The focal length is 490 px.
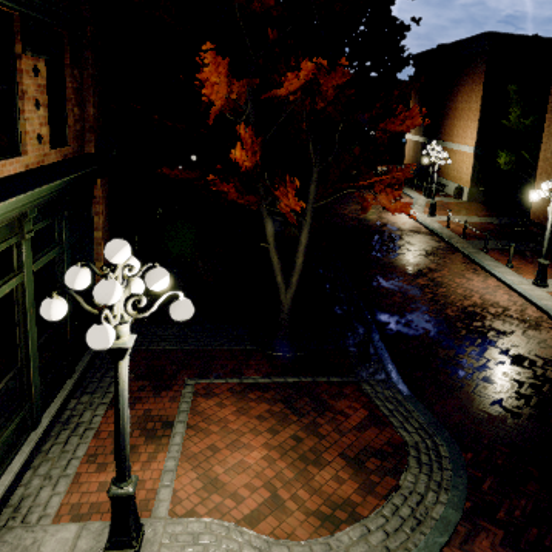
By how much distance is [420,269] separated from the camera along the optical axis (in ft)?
56.3

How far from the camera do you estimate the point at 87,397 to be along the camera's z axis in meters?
9.27

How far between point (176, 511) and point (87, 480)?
1.42 m

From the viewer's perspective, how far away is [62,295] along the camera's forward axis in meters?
9.14

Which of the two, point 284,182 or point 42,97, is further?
point 284,182

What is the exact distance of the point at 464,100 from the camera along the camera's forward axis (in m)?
30.7

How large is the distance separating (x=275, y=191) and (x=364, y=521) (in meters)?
5.52

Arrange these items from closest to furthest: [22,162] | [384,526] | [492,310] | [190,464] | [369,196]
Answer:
1. [384,526]
2. [22,162]
3. [190,464]
4. [369,196]
5. [492,310]

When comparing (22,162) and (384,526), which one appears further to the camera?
(22,162)

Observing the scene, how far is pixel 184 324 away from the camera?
476 inches

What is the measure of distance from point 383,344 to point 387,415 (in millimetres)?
2604

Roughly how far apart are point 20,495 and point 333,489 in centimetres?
411

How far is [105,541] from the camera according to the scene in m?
6.48

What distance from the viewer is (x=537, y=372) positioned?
10561mm

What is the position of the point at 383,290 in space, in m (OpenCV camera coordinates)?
(3.35, 0.39, 15.00)

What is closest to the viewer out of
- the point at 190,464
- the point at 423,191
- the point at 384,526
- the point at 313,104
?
the point at 384,526

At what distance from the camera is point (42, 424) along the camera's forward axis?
8421 millimetres

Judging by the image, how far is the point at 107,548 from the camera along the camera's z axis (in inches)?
244

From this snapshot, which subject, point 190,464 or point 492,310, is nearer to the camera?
point 190,464

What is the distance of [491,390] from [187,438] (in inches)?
233

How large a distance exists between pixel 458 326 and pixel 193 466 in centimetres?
793

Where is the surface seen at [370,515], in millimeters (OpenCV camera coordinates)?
(1314, 3152, 6912)

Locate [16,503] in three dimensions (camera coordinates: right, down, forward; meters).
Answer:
(-3.22, 2.81, 7.05)
